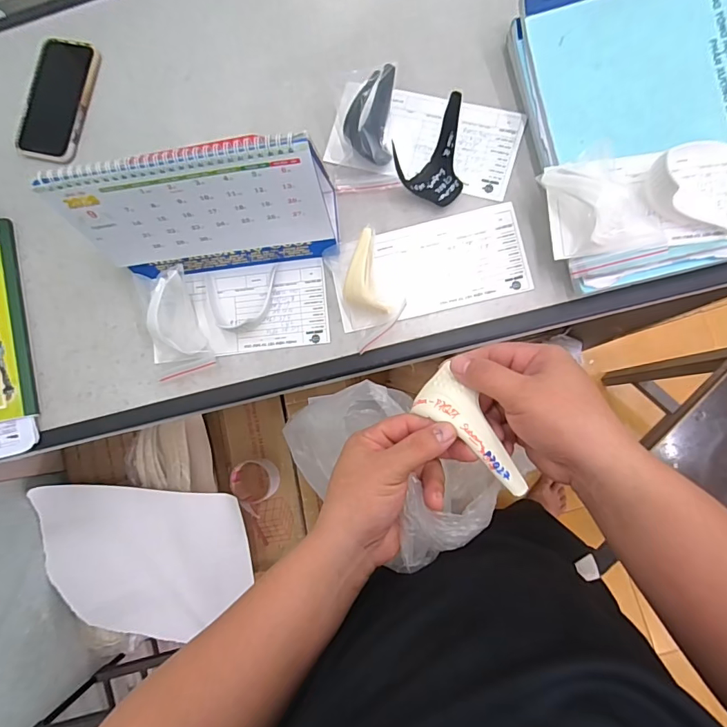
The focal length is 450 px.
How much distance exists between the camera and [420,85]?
0.534 m

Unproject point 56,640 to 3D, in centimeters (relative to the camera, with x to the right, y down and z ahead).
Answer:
(-56.2, 50.7, 77.1)

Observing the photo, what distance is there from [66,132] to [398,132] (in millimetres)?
412

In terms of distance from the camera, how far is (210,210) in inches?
16.84

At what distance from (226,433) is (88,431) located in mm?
378

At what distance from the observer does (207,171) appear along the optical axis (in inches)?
15.23

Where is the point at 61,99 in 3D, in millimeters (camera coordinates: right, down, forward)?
(-381, -329, 576)

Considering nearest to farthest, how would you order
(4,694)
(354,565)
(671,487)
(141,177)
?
(671,487) < (354,565) < (141,177) < (4,694)

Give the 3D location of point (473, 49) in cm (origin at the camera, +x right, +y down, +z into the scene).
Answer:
(12.2, -35.1, 53.2)

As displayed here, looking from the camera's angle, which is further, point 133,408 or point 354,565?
point 133,408

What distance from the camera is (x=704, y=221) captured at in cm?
43.7

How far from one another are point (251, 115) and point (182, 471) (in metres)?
0.593

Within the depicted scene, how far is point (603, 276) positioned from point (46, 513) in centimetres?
100.4

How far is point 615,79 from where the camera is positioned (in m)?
0.469

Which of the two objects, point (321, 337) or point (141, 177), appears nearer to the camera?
point (141, 177)

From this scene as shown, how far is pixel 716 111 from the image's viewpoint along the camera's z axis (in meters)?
0.460

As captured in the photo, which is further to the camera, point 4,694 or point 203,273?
point 4,694

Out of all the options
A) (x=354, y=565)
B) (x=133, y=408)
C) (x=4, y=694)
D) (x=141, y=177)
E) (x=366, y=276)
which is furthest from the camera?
(x=4, y=694)

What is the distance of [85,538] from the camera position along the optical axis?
83.6 centimetres

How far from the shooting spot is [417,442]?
12.27 inches

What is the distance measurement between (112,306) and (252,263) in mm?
183

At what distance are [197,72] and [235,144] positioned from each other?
0.911 feet

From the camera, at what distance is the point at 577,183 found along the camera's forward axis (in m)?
0.425
